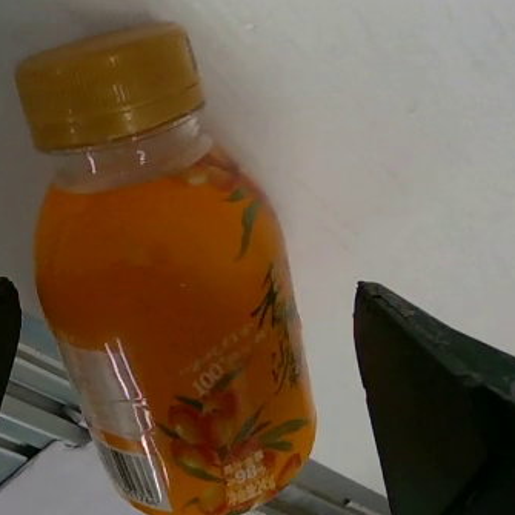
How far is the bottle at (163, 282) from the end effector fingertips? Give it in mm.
21 mm.
